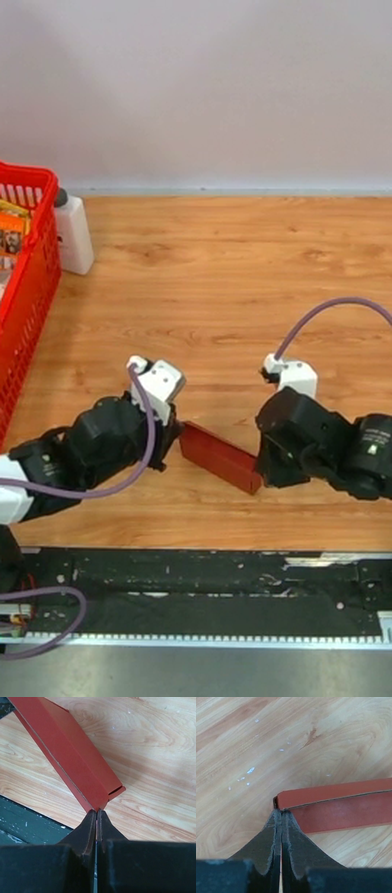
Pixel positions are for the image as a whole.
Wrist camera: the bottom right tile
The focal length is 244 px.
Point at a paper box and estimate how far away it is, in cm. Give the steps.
Position in the image: (379, 801)
Opposite edges: (377, 779), (383, 824)
Span in the image = √((383 − 377)² + (824 − 779)²) = 45 px
Real span ≈ 2.9 cm
Distance = focal length × real span ÷ span in the image = 244 × 2.9 ÷ 45 = 15.7 cm
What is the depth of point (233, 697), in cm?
25.3
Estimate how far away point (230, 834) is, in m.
0.224
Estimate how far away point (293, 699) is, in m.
0.262
